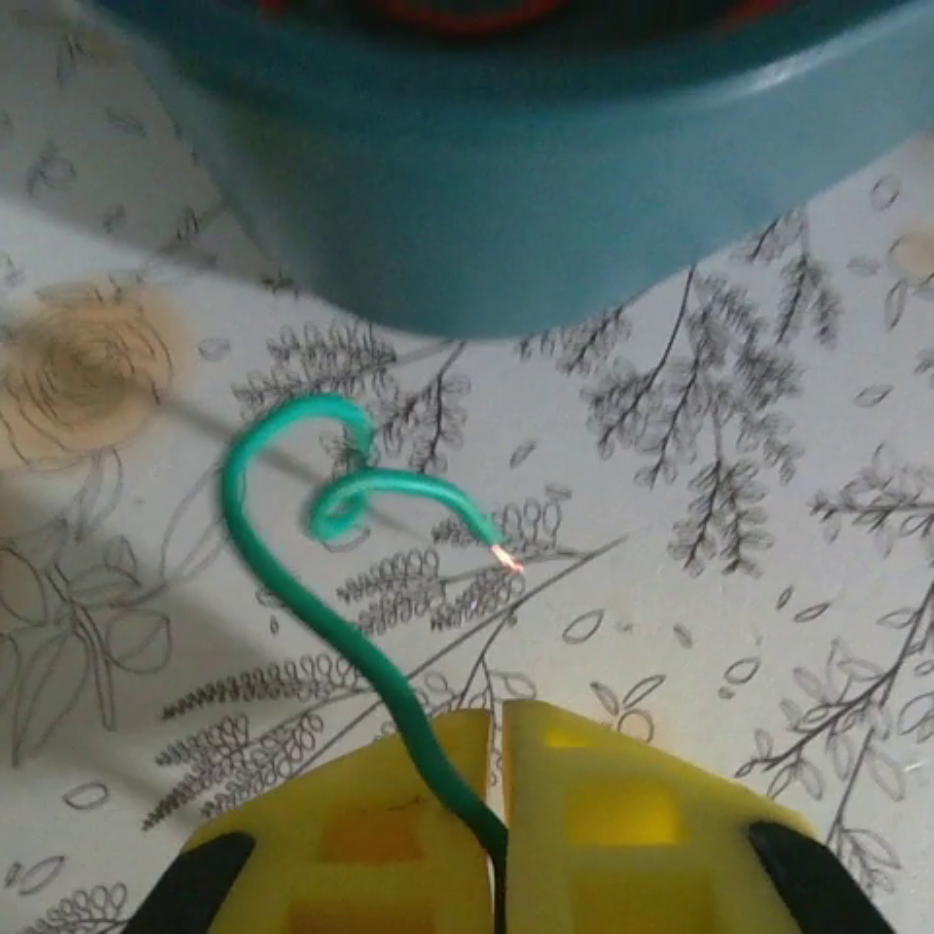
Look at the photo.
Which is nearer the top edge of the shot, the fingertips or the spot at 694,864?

the fingertips

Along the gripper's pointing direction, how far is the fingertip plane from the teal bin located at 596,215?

roughly 0.9 centimeters

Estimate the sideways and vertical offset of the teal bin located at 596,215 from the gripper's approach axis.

0.9 centimeters right, 6.2 centimeters up

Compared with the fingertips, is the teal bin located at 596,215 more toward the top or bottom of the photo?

top

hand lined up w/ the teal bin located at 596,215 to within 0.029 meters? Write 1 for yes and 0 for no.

0

